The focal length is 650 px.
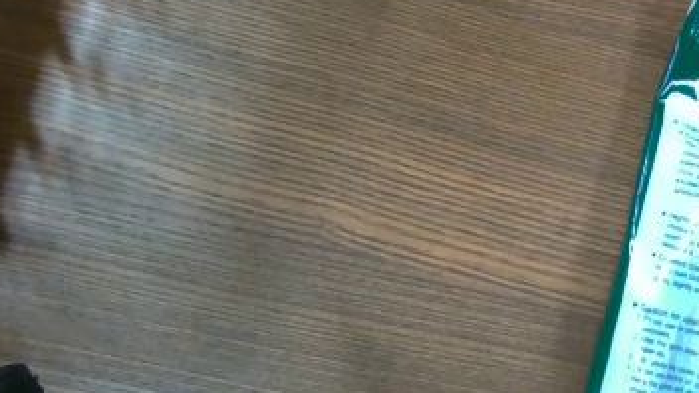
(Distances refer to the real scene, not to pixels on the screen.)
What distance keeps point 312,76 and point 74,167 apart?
0.094 meters

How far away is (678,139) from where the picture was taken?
0.739 feet

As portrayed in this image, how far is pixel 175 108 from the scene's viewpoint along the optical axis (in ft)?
0.794

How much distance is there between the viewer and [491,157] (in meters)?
0.238

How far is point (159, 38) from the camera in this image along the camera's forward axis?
24.3 cm

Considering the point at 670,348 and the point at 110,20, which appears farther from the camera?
the point at 110,20

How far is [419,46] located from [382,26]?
16 mm

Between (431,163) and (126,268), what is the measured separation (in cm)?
11.9

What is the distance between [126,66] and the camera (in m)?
0.243

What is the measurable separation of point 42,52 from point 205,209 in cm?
8.6

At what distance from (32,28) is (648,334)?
251 millimetres

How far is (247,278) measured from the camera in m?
0.239

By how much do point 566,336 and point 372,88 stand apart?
0.116 m

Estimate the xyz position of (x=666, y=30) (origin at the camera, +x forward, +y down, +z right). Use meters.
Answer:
(0.239, -0.064, 0.122)

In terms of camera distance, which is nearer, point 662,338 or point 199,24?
point 662,338

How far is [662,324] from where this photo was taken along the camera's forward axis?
8.74 inches

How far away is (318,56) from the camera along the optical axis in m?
0.241

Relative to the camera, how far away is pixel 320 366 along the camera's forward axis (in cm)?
23.7

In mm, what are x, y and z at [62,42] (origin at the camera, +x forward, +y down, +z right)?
(244, -58, -107)

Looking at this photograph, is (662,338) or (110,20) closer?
(662,338)

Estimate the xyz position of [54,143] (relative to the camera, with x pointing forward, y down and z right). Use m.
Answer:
(0.243, -0.020, -0.109)
